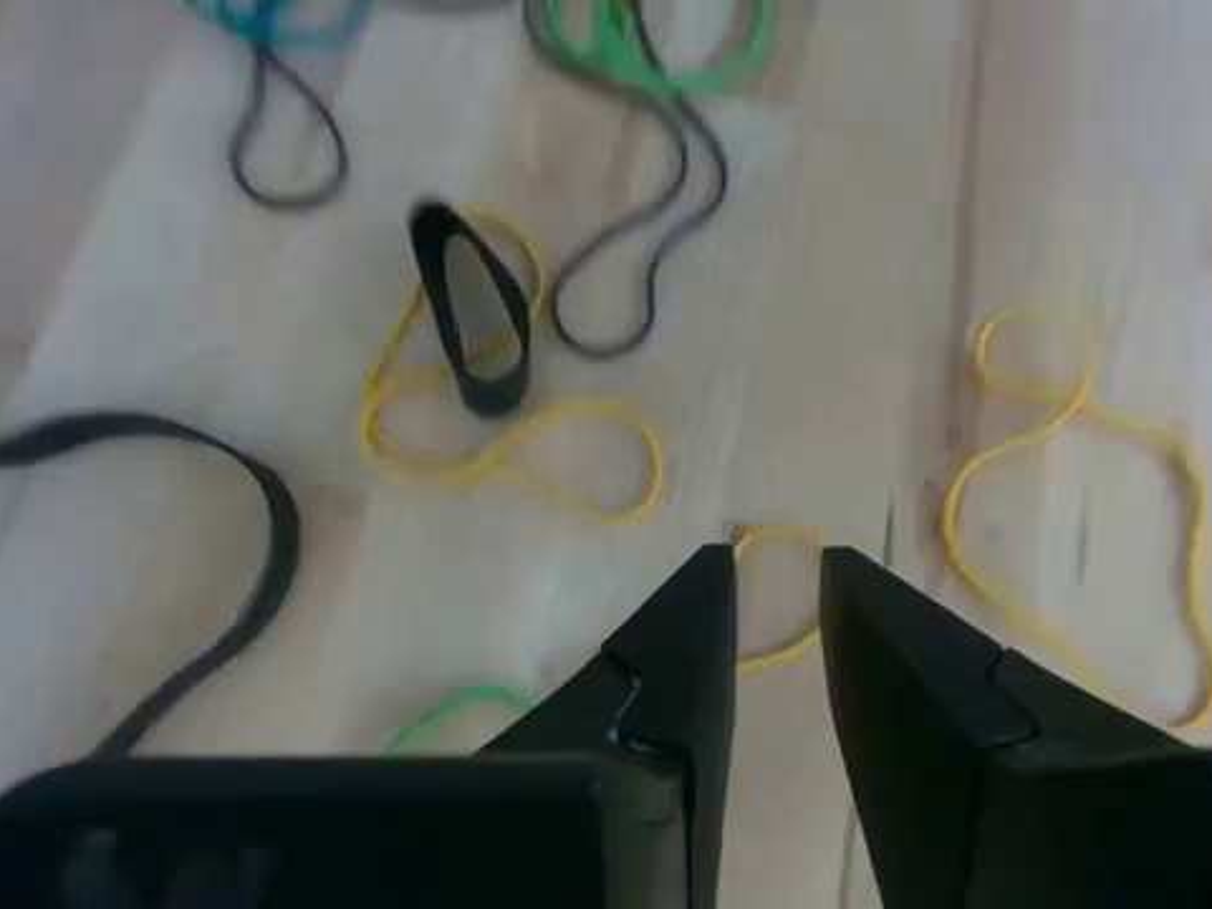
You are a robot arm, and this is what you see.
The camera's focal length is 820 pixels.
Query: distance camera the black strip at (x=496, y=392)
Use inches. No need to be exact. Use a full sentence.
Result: From the viewpoint of this photo, the black strip at (x=496, y=392) is 8 inches away.
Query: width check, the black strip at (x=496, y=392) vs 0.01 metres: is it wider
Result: Yep.
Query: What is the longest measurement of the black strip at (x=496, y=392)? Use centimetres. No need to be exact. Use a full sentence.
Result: The true length of the black strip at (x=496, y=392), not its pixel size, is 5 centimetres.
